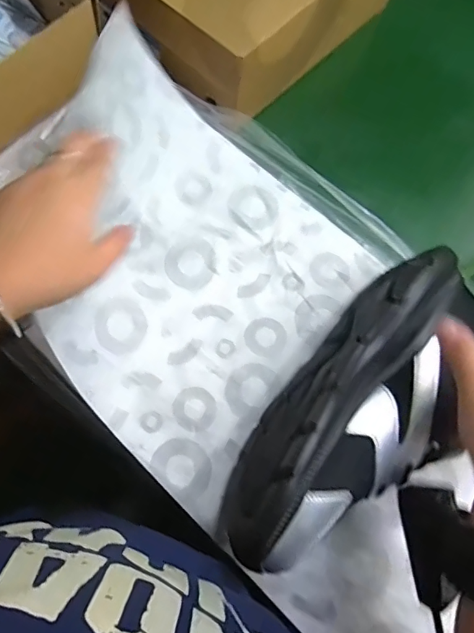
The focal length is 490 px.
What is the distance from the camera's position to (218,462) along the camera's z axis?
0.403 metres

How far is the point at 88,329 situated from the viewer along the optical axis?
0.385m

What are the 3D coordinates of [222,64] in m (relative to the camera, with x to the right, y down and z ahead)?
(-0.015, -0.248, 0.468)

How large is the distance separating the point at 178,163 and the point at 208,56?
11.6 centimetres

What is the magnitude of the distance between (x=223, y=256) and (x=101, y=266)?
0.535 feet

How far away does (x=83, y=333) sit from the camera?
0.381 m

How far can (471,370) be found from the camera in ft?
1.021

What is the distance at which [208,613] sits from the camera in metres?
0.226

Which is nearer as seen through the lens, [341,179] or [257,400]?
[257,400]

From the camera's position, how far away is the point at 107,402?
39.2 cm

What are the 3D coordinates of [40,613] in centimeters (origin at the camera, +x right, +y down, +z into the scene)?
(-7.2, 10.8, 17.6)

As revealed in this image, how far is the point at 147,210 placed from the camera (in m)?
0.437

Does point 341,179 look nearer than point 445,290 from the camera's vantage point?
No

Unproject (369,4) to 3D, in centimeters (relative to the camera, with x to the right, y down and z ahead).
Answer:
(15.2, -36.5, 57.0)

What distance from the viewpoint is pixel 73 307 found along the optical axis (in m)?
0.372

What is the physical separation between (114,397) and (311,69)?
17.81 inches

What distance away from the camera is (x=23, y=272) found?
263mm

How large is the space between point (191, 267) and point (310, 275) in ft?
0.356

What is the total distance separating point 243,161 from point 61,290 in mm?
263

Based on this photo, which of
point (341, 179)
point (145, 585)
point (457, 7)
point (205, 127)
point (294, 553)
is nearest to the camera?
point (145, 585)

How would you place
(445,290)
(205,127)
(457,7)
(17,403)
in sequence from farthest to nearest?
(17,403) > (457,7) > (205,127) > (445,290)

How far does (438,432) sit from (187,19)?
416 millimetres

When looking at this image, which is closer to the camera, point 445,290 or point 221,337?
point 445,290
